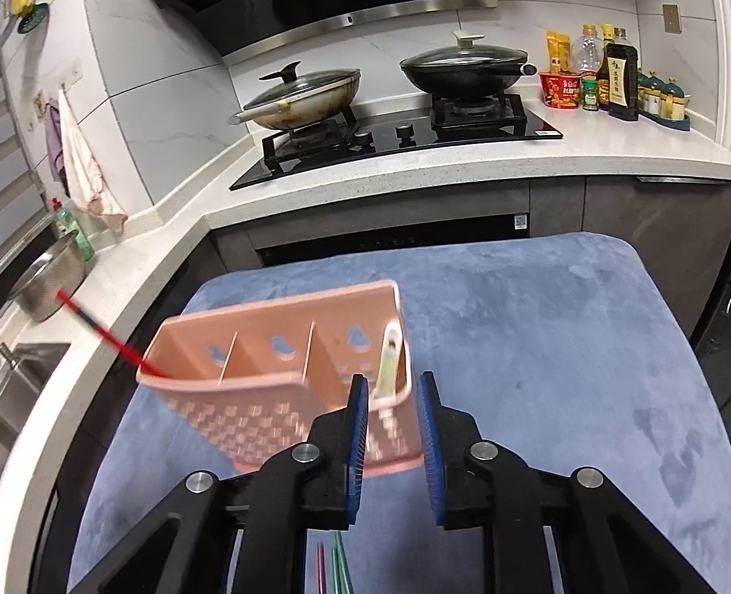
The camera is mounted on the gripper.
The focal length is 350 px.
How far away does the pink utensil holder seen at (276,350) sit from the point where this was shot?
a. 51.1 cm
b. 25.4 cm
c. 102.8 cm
b
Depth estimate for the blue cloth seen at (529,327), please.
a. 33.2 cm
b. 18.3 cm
a
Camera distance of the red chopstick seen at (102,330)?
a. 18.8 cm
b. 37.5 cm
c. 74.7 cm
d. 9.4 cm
a
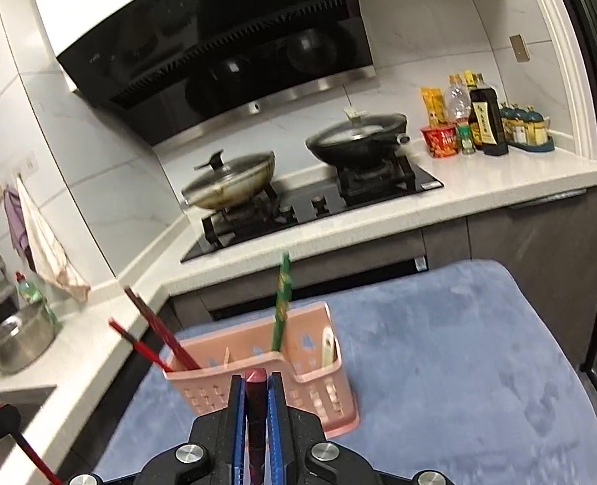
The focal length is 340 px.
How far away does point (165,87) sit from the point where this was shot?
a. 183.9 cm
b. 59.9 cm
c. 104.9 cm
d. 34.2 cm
c
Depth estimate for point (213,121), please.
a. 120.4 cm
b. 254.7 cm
a
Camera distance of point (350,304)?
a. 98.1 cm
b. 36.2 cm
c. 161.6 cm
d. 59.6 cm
d
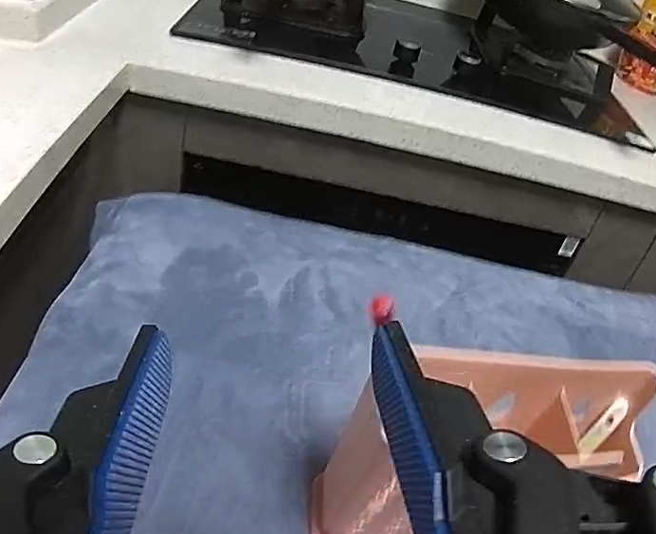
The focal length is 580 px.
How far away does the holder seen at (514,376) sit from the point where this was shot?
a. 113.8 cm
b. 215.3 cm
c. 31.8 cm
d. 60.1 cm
c
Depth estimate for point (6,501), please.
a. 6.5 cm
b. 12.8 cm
a
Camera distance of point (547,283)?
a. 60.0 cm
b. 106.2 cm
a
